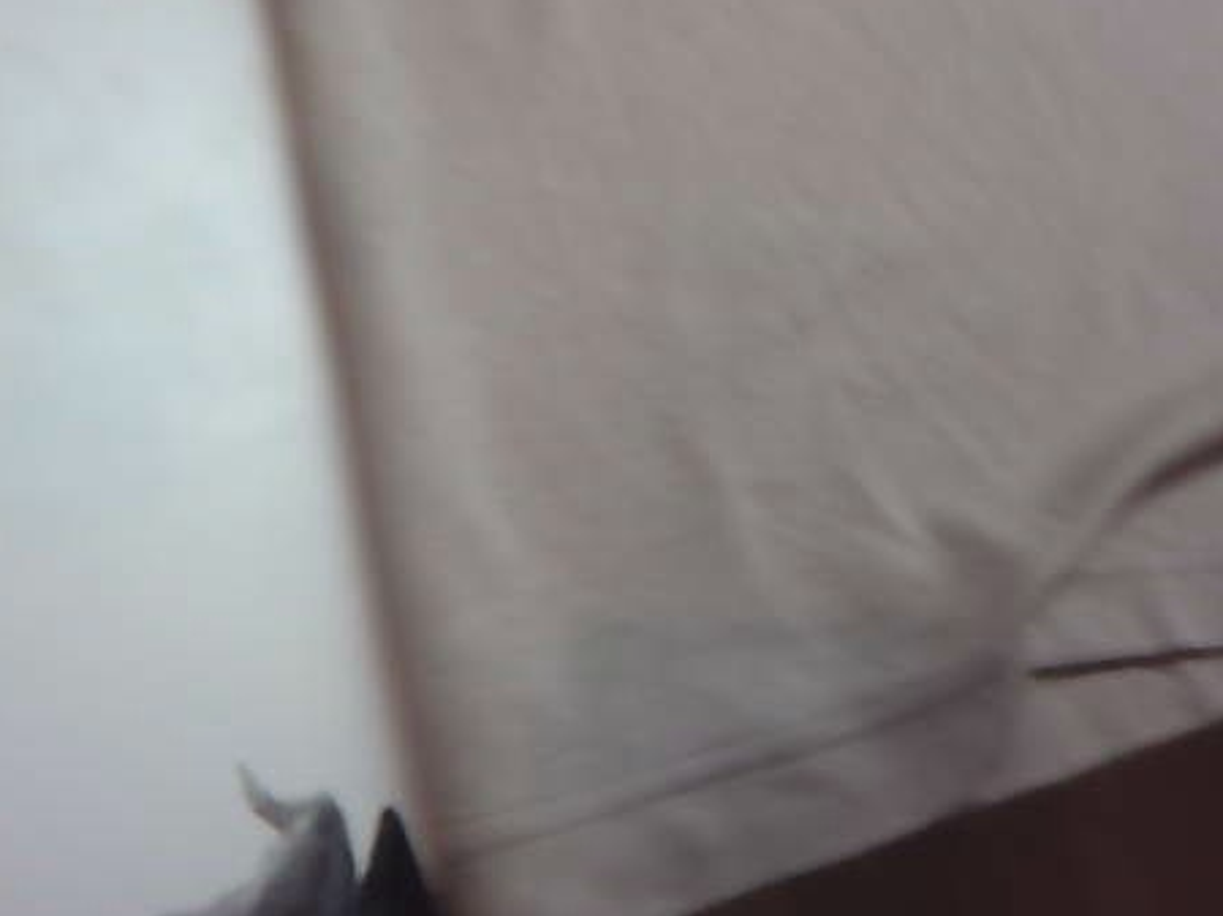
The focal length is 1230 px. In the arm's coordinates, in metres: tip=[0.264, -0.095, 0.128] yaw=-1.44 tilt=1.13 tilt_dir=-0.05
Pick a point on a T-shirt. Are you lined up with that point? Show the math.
T-shirt: pixel (775, 305)
Going straight down, the gripper lands: below the image
Offset right in the image ≈ 0.121 m
Offset up in the image ≈ 0.154 m
Image right, in the arm's axes = (cos(yaw), sin(yaw)) = (cos(-1.44), sin(-1.44)) = (0.130, -0.991)
Image up, in the arm's axes = (-sin(yaw), cos(yaw)) = (0.991, 0.130)
Move = offset right * image right + offset up * image up = 0.121 * (0.130, -0.991) + 0.154 * (0.991, 0.130) = (0.168, -0.100) m
Goal = tip + move = (0.264, -0.095) + (0.168, -0.100) = (0.432, -0.195) m
Distance to move = sqrt(0.168^2 + (-0.100)^2) = 0.196 m
Lined up (within 0.02 m)? 0.196 >= 0.02, so no
